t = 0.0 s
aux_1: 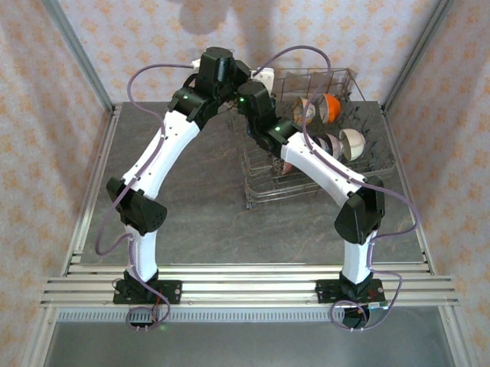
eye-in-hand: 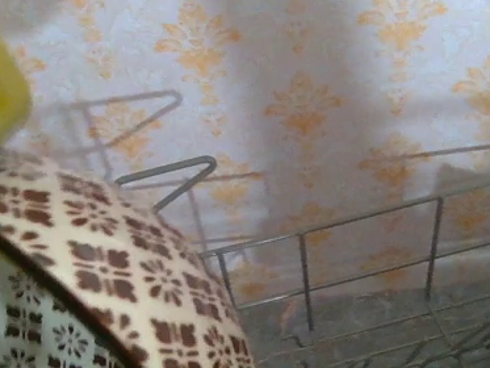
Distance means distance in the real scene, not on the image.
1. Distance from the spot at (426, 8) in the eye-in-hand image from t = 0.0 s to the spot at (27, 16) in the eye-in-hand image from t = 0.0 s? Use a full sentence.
A straight line from the spot at (27, 16) in the eye-in-hand image from t = 0.0 s to the spot at (426, 8) in the eye-in-hand image from t = 0.0 s would be 272 mm long.
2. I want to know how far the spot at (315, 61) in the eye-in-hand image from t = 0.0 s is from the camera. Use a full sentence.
The distance from the camera to the spot at (315, 61) in the eye-in-hand image from t = 0.0 s is 374 mm.
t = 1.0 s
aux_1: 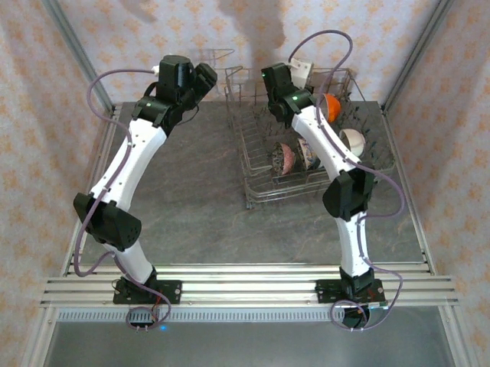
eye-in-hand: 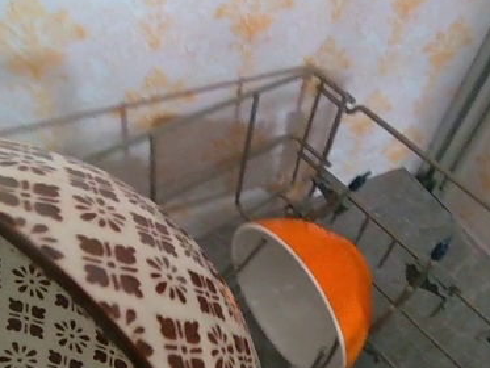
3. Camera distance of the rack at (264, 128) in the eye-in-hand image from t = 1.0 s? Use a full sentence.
The rack at (264, 128) in the eye-in-hand image from t = 1.0 s appears at a camera distance of 433 mm.
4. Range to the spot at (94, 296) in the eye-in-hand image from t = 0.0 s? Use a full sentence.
The spot at (94, 296) in the eye-in-hand image from t = 0.0 s is at a depth of 54 mm.
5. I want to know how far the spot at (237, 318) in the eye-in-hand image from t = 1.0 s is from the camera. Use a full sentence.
Seen from the camera, the spot at (237, 318) in the eye-in-hand image from t = 1.0 s lies at a depth of 83 mm.
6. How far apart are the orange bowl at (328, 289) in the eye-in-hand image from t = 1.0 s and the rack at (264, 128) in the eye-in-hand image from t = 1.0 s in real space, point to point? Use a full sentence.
The vector from the orange bowl at (328, 289) in the eye-in-hand image from t = 1.0 s to the rack at (264, 128) in the eye-in-hand image from t = 1.0 s has a length of 183 mm.
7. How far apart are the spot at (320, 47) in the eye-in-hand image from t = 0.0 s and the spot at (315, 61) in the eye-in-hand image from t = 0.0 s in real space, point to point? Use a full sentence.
The spot at (320, 47) in the eye-in-hand image from t = 0.0 s and the spot at (315, 61) in the eye-in-hand image from t = 0.0 s are 10 mm apart.
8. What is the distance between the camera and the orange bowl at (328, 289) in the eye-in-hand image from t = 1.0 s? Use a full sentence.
Measured from the camera, the orange bowl at (328, 289) in the eye-in-hand image from t = 1.0 s is 287 mm away.
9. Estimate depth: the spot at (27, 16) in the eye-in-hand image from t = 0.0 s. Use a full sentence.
Measured from the camera, the spot at (27, 16) in the eye-in-hand image from t = 0.0 s is 357 mm away.
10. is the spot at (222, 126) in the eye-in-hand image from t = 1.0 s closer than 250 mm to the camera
No
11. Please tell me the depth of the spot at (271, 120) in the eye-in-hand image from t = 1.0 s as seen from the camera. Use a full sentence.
The estimated depth of the spot at (271, 120) in the eye-in-hand image from t = 1.0 s from the camera is 430 mm.
